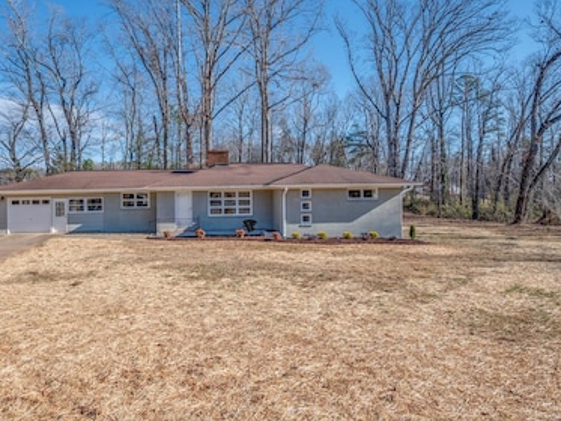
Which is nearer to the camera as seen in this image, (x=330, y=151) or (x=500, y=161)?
(x=500, y=161)

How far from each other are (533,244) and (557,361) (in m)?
11.9

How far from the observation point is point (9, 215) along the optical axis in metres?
16.9

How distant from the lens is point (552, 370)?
445 centimetres

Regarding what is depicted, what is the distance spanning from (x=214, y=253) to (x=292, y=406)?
8787mm

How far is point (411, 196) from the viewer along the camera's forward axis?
111 ft

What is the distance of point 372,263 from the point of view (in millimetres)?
10656

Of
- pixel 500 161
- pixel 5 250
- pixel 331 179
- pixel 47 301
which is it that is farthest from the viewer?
pixel 500 161

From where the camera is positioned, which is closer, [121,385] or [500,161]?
[121,385]

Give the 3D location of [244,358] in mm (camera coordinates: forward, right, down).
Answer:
(4302, -414, 1559)

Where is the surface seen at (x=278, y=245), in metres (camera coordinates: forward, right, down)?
(14.08, -0.15, 1.19)

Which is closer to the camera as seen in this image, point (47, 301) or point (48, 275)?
point (47, 301)

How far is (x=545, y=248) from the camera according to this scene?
13918mm

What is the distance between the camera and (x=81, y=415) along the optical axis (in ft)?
9.99

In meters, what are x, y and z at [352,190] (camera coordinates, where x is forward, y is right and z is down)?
(16.70, 2.79, -0.88)

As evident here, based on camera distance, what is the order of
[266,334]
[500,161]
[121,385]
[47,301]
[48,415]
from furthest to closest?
[500,161] → [47,301] → [266,334] → [121,385] → [48,415]

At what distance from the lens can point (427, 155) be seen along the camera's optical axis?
3960cm

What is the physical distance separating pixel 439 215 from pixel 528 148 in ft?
24.0

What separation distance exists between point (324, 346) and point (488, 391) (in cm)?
159

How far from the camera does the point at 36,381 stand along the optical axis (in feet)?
11.6

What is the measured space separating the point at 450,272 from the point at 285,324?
215 inches

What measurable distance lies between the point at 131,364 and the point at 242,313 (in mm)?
2123

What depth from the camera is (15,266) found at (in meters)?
8.78
